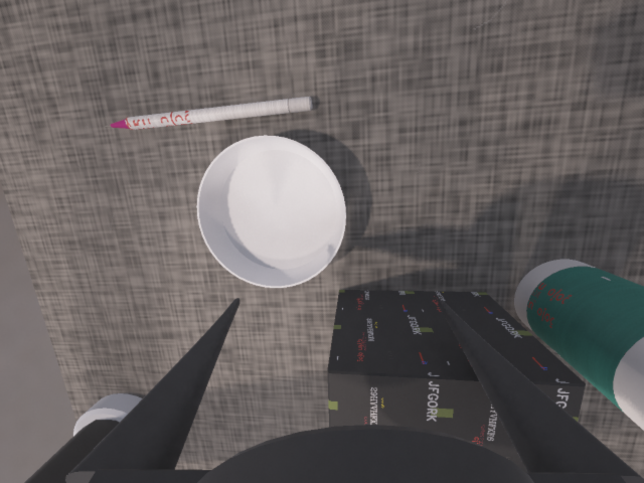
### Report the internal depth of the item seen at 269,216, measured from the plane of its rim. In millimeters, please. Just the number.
19

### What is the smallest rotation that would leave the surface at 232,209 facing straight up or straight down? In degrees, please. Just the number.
0

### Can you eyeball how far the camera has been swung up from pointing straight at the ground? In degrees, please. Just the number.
15

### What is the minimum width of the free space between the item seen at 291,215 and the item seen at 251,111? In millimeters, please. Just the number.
19

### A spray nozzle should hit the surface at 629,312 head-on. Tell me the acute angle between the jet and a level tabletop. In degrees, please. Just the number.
0

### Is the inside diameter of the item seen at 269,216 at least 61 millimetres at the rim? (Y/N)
Y.

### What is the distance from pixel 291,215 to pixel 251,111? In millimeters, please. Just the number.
73

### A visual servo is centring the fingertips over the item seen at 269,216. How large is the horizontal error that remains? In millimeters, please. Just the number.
61

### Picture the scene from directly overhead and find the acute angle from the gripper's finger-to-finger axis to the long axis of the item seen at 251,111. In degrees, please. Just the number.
5

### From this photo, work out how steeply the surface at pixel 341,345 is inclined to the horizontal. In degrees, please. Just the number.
90

